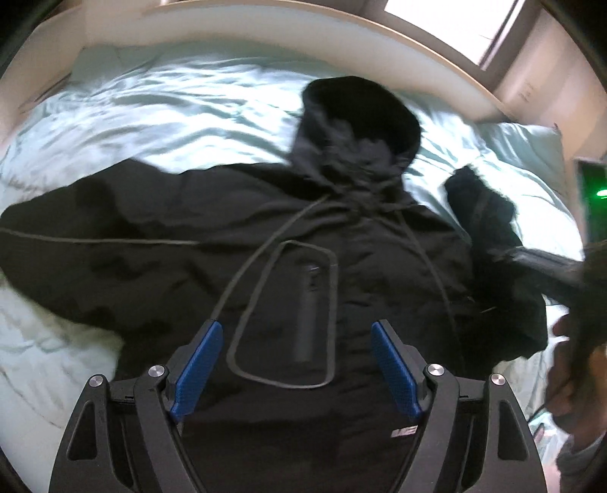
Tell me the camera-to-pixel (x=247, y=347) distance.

22.2 cm.

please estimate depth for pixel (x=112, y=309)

19.2 cm.

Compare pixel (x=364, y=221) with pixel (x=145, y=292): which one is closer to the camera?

Pixel (x=145, y=292).

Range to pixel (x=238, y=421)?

18.5 cm.

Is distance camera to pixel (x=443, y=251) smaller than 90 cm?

Yep.

